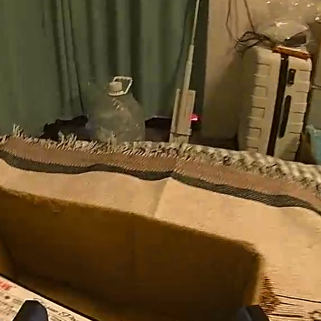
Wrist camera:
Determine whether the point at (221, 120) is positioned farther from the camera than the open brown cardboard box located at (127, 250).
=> Yes
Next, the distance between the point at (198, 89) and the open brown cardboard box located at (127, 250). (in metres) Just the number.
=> 1.9
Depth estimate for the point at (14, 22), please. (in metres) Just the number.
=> 1.6
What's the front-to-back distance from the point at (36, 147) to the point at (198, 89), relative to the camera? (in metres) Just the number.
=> 1.5
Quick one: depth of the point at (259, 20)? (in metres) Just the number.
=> 1.7
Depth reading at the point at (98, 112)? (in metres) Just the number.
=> 1.6
